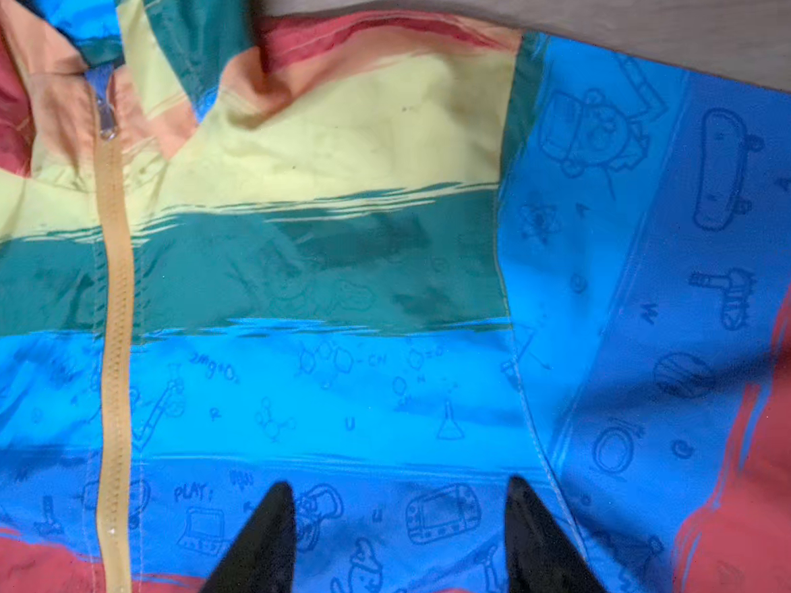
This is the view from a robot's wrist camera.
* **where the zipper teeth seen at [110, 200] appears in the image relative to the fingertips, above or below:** above
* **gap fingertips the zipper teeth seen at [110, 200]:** 0.220 m
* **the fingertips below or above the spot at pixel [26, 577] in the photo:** above
